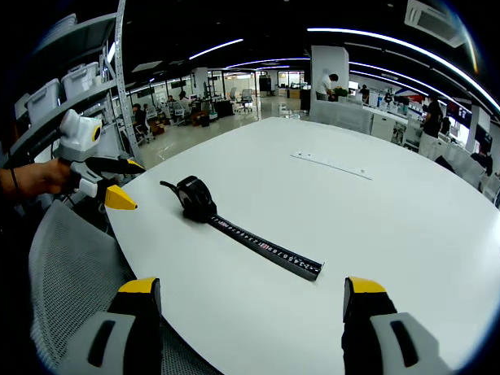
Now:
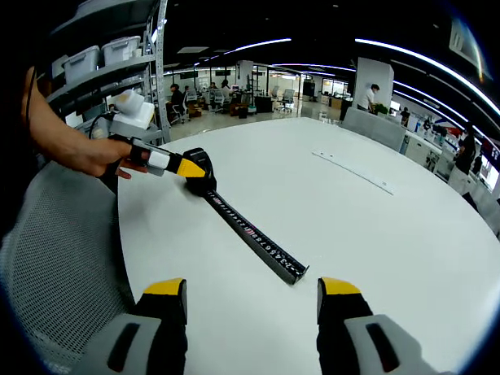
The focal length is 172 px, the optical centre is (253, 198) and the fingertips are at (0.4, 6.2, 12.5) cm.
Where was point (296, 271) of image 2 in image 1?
[315, 269]
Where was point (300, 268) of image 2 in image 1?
[318, 266]
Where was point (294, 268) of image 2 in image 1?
[312, 267]
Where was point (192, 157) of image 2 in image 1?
[189, 187]
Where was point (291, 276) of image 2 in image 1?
[312, 274]
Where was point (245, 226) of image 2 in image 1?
[258, 242]
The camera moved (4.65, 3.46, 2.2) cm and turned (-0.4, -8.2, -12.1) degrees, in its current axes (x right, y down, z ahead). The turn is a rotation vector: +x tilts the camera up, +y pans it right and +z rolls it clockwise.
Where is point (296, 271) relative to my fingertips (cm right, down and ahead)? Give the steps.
Same point in image 1: (315, 269)
Lens distortion: too large to triangulate
Estimated depth ≈ 20.1 cm
Right of the camera ≈ 5.4 cm
Down from the camera ≈ 9.2 cm
From the fingertips = (right, down, depth) − fingertips = (5.4, 9.2, 20.1) − (0.4, 6.2, 12.5) = (5.0, 3.0, 7.6) cm
Between the fingers? no
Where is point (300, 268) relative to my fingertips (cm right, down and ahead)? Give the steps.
Same point in image 1: (318, 266)
Lens distortion: large, but it mostly cancels out here
Without the rotation = (318, 266) rotated by (0.4, 8.2, 12.1) degrees = (330, 284)
Disparity in x = 330 − 300 = 30 px
Pixels from centre = 330 − 253 = 77 px
Depth = (focal length × move right − pixels from centre × move ahead) ÷ disparity = (172 × 4.65 − 77 × 2.2) ÷ 30 = (799.8 − 169.4) ÷ 30 = 630.4 ÷ 30 = 21.0 cm
Right of the camera ≈ 6.3 cm
Down from the camera ≈ 9.3 cm
From the fingertips = (right, down, depth) − fingertips = (6.3, 9.3, 21.0) − (0.4, 6.2, 12.5) = (5.9, 3.1, 8.5) cm
Between the fingers? no
